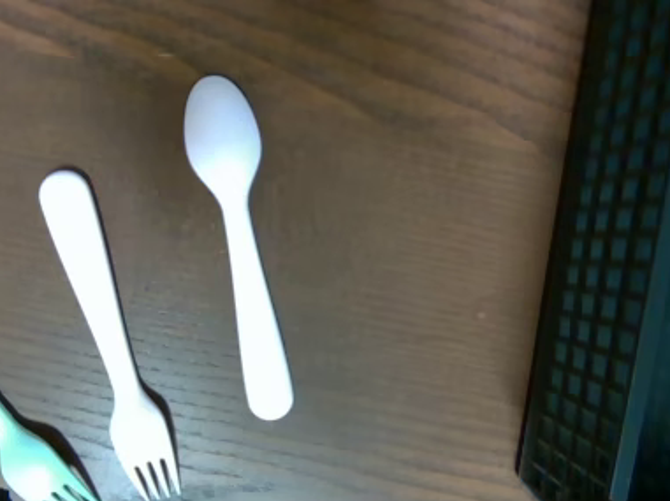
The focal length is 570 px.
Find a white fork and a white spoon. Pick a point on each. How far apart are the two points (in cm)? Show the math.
White fork: pixel (139, 429), depth ~ 27.0 cm
White spoon: pixel (222, 130), depth ~ 25.6 cm
Difference across the image ~ 14.3 cm
Depth difference = 27.0 - 25.6 = 1.4 cm
Distance = sqrt(difference across the image**2 + depth difference**2) = sqrt(14.3**2 + 1.4**2) = 14.4 cm
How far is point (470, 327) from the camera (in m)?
0.29
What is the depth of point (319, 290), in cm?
27.6
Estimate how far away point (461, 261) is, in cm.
28.3
